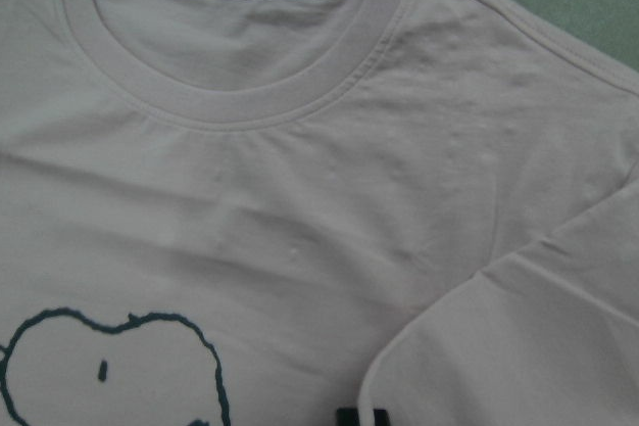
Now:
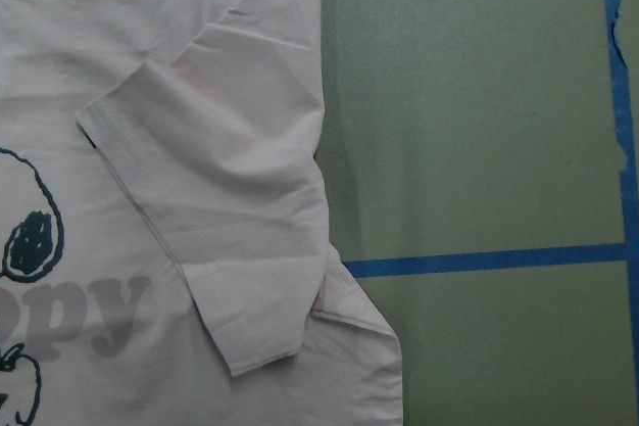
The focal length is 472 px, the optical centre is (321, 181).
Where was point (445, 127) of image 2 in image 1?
out of view
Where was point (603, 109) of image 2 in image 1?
out of view
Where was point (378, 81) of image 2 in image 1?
out of view
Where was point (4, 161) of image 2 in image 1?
[184, 338]
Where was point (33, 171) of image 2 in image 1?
[215, 364]
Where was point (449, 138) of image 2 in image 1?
out of view
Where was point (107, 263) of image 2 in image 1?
out of view
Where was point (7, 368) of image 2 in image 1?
out of view
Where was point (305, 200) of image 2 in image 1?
out of view
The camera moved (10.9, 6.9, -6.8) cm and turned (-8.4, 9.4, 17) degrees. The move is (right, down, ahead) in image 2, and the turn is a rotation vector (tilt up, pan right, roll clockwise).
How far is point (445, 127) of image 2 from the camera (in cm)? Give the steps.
Match in image 1: out of view, so can't triangulate
Estimated depth ≈ 27.1 cm
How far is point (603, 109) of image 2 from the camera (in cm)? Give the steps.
Match in image 1: out of view, so can't triangulate
Estimated depth ≈ 27.1 cm
